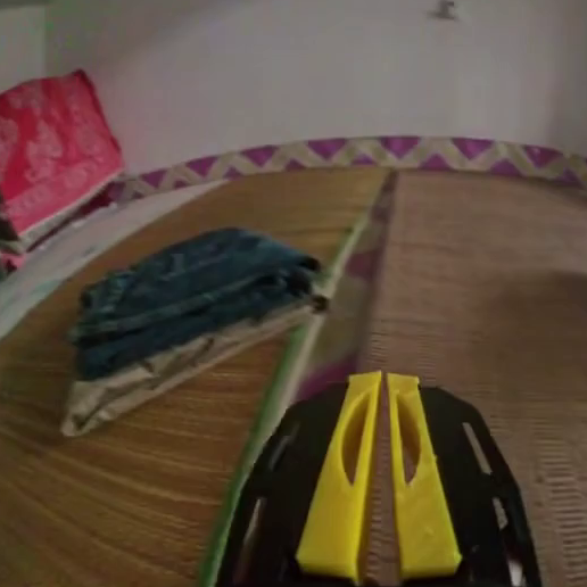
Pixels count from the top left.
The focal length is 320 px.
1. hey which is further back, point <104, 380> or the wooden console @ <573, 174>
There isn't a wooden console in this view.
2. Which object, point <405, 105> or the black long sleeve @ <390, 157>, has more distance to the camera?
The camera can't see the black long sleeve from here.
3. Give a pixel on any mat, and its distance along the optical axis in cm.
<540, 363>, 38cm
